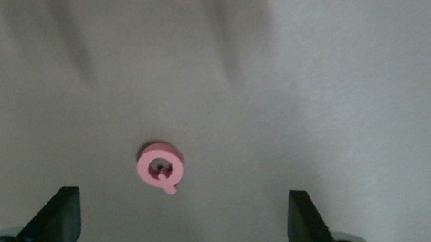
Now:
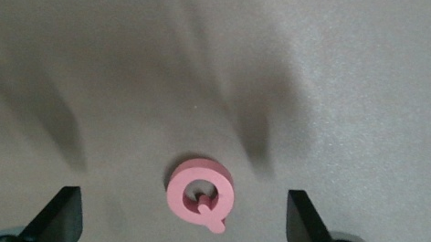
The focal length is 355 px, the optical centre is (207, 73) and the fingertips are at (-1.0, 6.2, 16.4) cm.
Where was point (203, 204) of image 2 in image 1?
[162, 174]
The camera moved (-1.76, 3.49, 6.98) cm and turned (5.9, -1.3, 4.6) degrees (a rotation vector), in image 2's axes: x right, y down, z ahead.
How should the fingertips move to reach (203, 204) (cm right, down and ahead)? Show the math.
In image 1: (162, 174)
Lens distortion: small
With the camera's turn undone = (162, 174) rotated by (-5.9, 1.3, -4.6) degrees = (179, 218)
Parallax in x = 179 - 203 = -24 px
Pixels from centre = 179 - 207 = -28 px
Depth = (focal length × move right - pixels from centre × move ahead) / parallax = (355 × (-1.76) - (-28) × 6.98) / (-24) = (-624.8 - (-195.44)) / (-24) = -429.36 / (-24) = 17.9 cm
Right of the camera = (x - centre x) × depth / focal length = (203 - 207) × 17.9 / 355 = -0.2 cm
Down from the camera = (y - centre y) × depth / focal length = (204 - 73) × 17.9 / 355 = 6.6 cm
From the fingertips = (right, down, depth) - fingertips = (-0.2, 6.6, 17.9) - (-1.0, 6.2, 16.4) = (0.8, 0.4, 1.5) cm
Would the fingertips close on that exact spot? maybe
